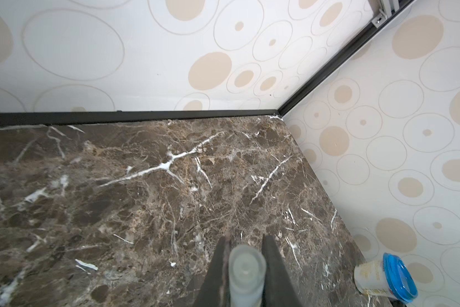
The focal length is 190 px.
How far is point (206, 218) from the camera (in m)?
0.342
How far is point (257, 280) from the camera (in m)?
0.066
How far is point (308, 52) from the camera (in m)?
0.542
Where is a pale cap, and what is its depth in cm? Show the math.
Pixel: (247, 273)
Edge pixels: (229, 269), (265, 269)
Span in the image = 265 - 229 = 36 px
Physical span ≈ 1.4 cm
Depth = focal length · physical span / span in the image = 190 · 1.4 / 36 = 7.4 cm
